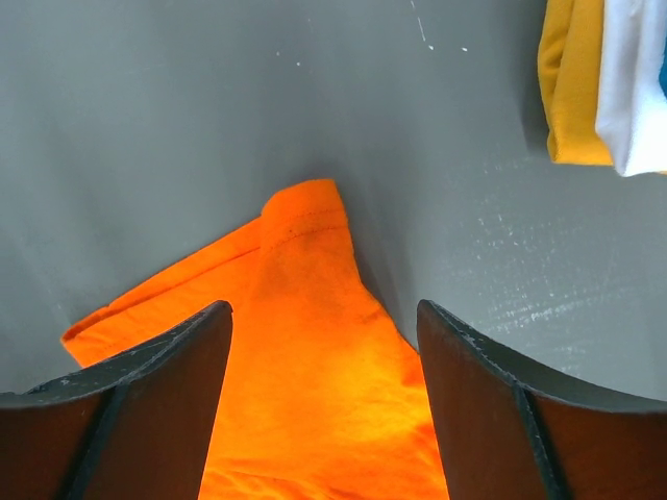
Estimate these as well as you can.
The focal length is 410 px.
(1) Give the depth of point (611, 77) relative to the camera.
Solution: 11.9 cm
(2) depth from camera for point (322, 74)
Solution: 15.6 cm
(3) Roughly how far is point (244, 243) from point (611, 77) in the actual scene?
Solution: 14.2 cm
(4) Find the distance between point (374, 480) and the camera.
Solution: 19.5 cm
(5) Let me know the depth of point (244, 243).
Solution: 17.7 cm
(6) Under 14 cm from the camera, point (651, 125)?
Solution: Yes
